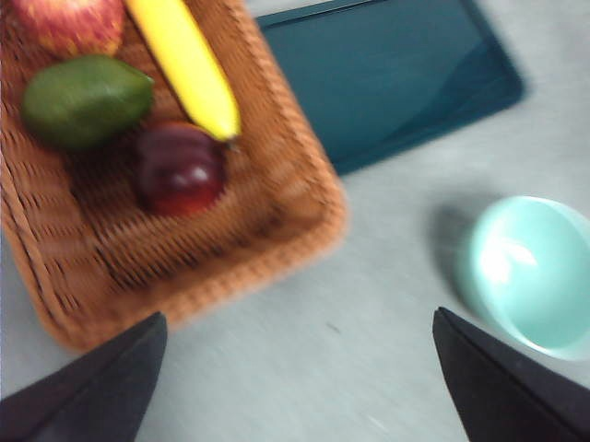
Camera view: the plum left or right of the gripper? Tell me briefly.
The plum lies to the gripper's left.
Say whether the banana is left of the gripper. (yes/no)
Yes.
gripper-frame offset to the green fruit? Roughly is fine. Use a full sentence.
In the end effector's own frame, reaching the green fruit takes a move of 6 inches left, 2 inches up and 7 inches forward.
